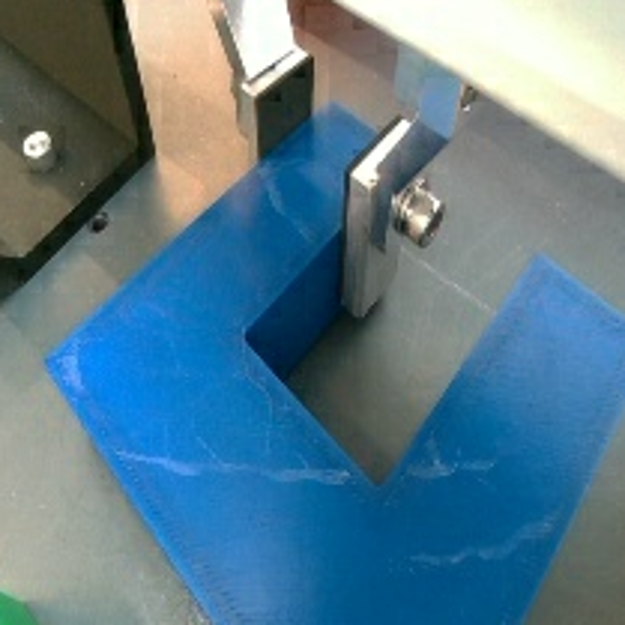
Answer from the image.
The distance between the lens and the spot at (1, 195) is sixteen centimetres.
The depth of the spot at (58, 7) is fifteen centimetres.
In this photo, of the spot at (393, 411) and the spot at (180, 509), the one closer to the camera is the spot at (180, 509).
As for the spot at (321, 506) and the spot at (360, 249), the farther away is the spot at (360, 249).
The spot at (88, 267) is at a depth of fifteen centimetres.
